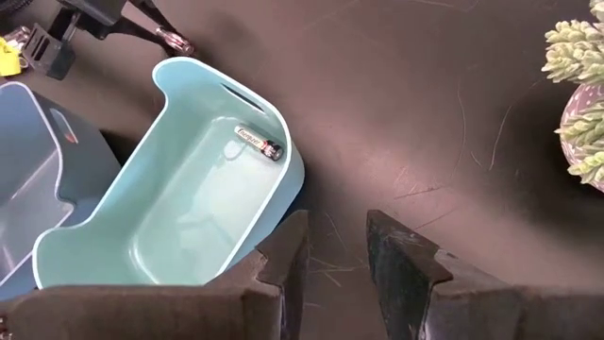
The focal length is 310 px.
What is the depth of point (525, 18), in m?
0.243
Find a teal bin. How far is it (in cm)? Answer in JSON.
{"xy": [198, 198], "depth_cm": 29.4}
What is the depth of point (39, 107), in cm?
27.0
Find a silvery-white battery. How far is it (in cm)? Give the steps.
Pixel: (267, 146)
Opposite edges: (236, 126), (281, 156)
Size in pixels = sqrt((281 - 236)^2 + (156 - 126)^2) = 54 px
True size ≈ 5.1 cm
Depth = focal length * true size / size in pixels = 310 * 5.1 / 54 = 29.3 cm
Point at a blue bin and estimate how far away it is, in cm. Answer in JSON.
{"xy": [61, 140], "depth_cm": 26.4}
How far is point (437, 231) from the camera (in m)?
0.230
